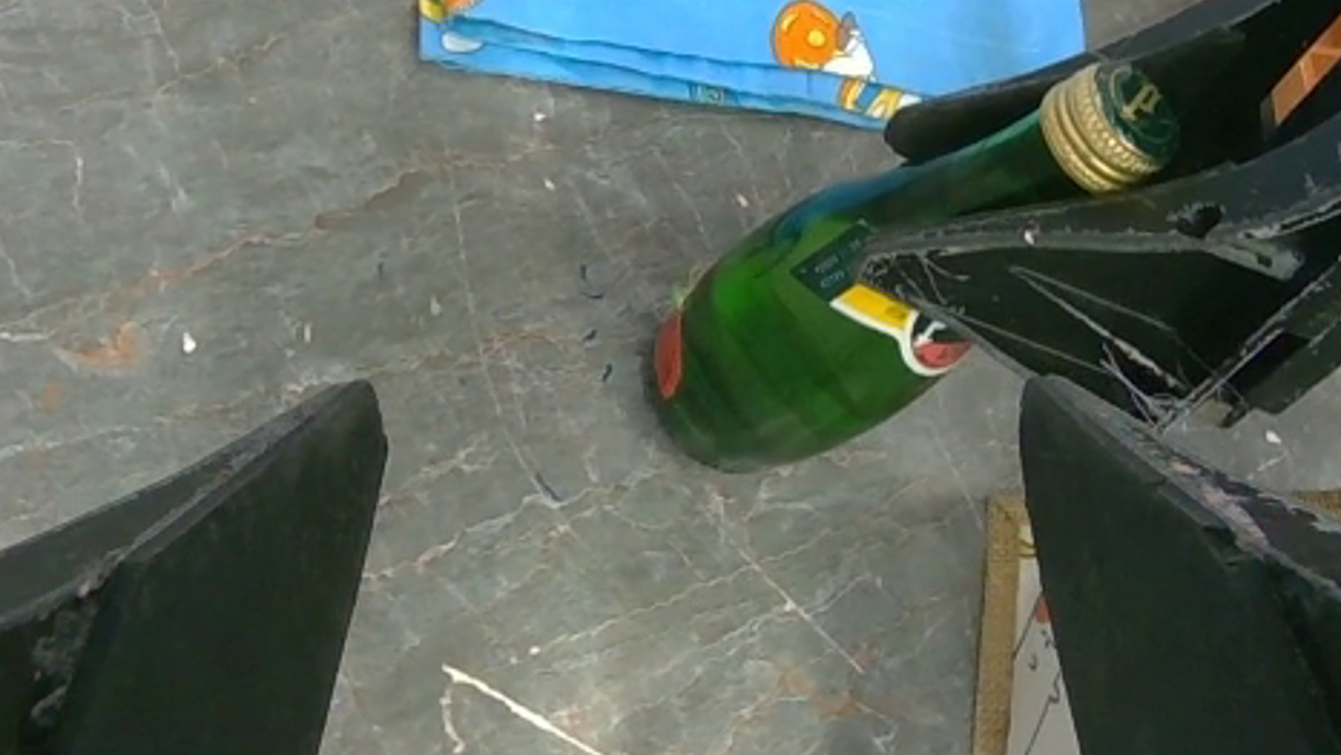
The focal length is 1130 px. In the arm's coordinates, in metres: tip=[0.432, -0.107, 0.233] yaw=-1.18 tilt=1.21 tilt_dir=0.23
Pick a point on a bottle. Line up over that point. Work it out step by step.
Bottle: at (816, 331)
Going straight down, the gripper lands at: (416, 515)
Offset right in the image: about 0.082 m
Offset up in the image: about 0.042 m
Image right, in the arm's axes = (cos(yaw), sin(yaw)) = (cos(-1.18), sin(-1.18)) = (0.381, -0.925)
Image up, in the arm's axes = (-sin(yaw), cos(yaw)) = (0.925, 0.381)
Move = offset right * image right + offset up * image up = 0.082 * (0.381, -0.925) + 0.042 * (0.925, 0.381) = (0.070, -0.060) m
Goal = tip + move = (0.432, -0.107) + (0.070, -0.060) = (0.502, -0.167) m
Length of the move = sqrt(0.070^2 + (-0.060)^2) = 0.092 m
Already lined up (within 0.02 m)? 0.092 >= 0.02, so no
